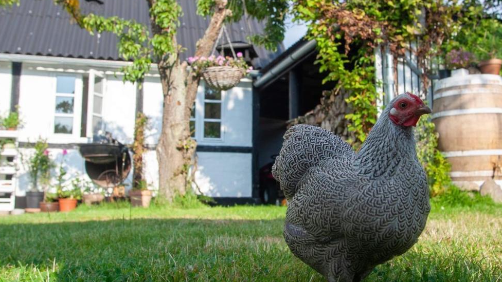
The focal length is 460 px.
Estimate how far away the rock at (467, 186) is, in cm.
651.6
